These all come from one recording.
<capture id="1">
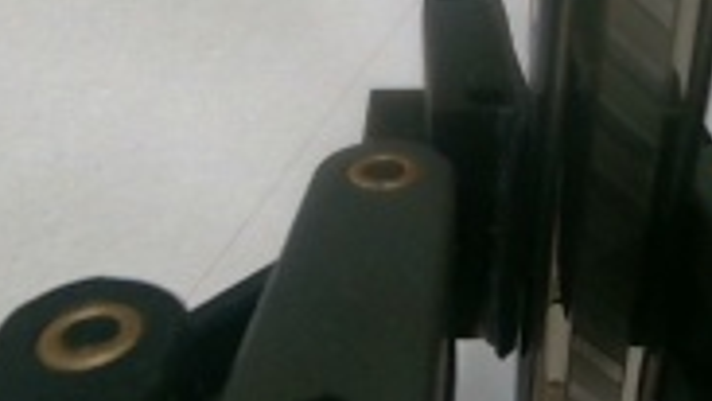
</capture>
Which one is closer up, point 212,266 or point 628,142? point 628,142
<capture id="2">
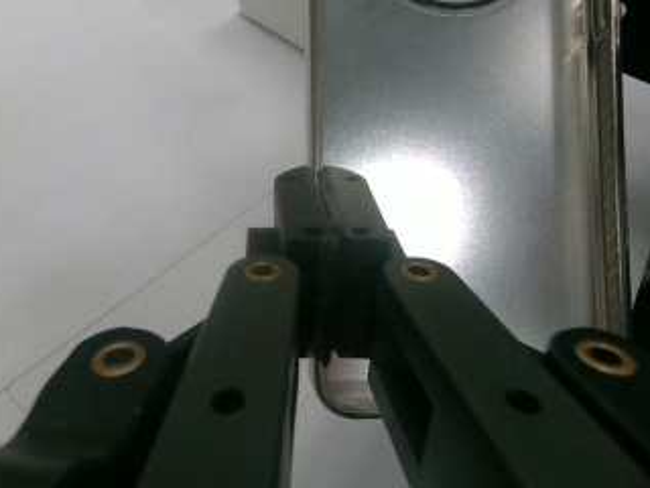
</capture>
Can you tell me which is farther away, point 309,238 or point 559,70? point 559,70
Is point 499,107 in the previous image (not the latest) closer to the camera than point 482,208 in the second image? Yes.
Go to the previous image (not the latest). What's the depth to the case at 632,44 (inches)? 2.8
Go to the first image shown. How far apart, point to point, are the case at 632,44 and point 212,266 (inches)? 4.7
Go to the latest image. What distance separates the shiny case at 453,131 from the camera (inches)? 6.3
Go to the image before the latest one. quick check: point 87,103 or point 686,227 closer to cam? point 686,227
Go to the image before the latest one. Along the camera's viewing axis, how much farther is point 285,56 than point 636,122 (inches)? 5.0
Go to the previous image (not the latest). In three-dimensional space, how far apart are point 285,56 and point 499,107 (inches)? 4.8
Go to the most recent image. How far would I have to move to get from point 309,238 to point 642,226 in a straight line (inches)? 12.5
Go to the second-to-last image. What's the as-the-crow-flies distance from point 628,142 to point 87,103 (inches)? 5.5
